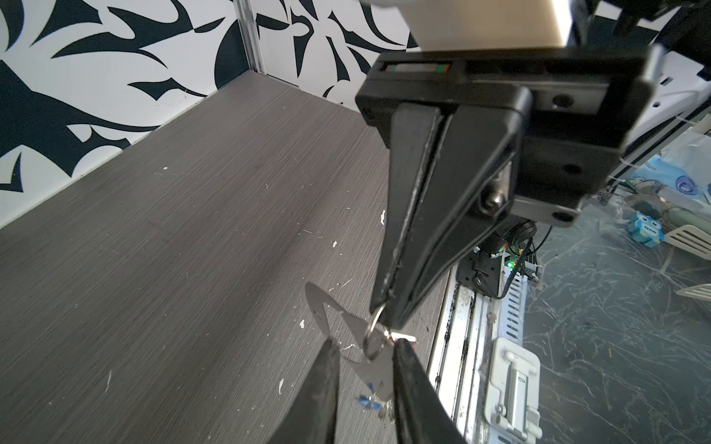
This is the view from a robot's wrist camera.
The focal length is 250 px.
which of point (404, 172) and point (182, 128) does the camera see from farther away point (182, 128)
Point (291, 30) is how far from the camera, in centimetres? 68.9
Which has the larger depth value, point (398, 384) or point (261, 164)? point (261, 164)
Work out how far point (161, 174) is from the camera's viewpoint. [centimetres] 50.5
What is the depth value of point (275, 374), in centimetres? 33.5
